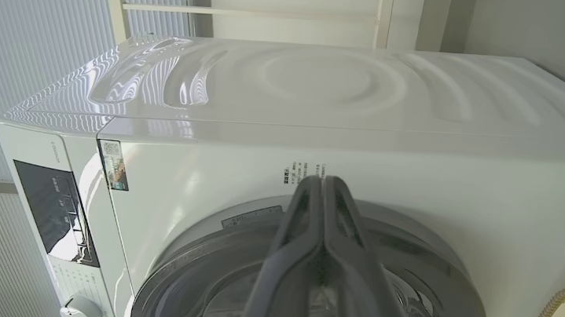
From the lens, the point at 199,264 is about 17.7 inches away.
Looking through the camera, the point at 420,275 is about 17.1 inches away.
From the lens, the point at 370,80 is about 24.0 inches away.
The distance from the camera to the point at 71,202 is 18.9 inches.
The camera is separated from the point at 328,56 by 28.0 inches.
